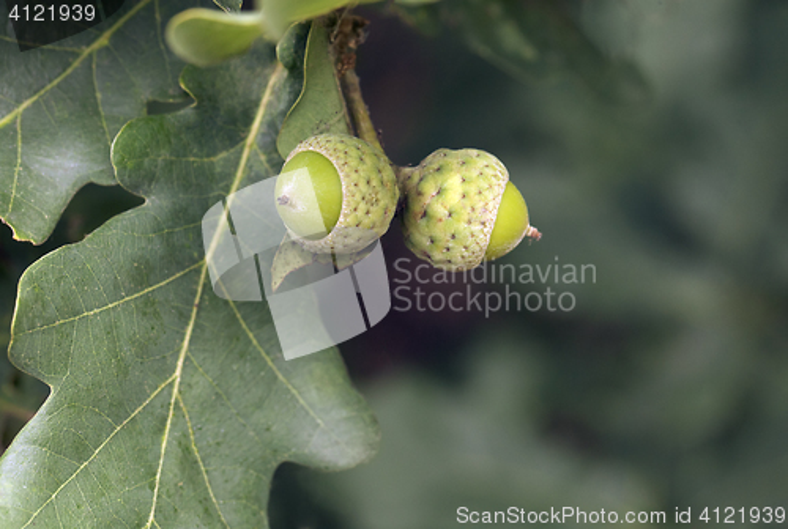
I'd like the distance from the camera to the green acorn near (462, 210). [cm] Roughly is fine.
10 centimeters.
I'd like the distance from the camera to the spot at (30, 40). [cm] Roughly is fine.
10 centimeters.
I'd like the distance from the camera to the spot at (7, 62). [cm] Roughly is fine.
10 centimeters.
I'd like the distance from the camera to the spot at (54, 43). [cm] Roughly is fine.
10 centimeters.
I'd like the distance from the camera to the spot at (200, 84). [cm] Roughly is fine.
10 centimeters.
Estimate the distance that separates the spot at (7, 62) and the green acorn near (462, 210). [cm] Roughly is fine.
7 centimeters.
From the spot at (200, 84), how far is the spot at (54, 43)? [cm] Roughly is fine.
2 centimeters.
